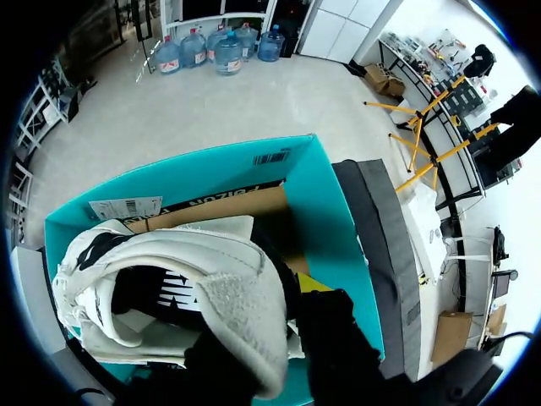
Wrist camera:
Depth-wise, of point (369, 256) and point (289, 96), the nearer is point (369, 256).
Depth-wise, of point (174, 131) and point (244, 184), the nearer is point (244, 184).
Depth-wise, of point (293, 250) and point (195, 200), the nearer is point (195, 200).
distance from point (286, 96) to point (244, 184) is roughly 1559 millimetres
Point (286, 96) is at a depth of 1431 millimetres.
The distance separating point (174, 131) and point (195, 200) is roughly 1249 millimetres.
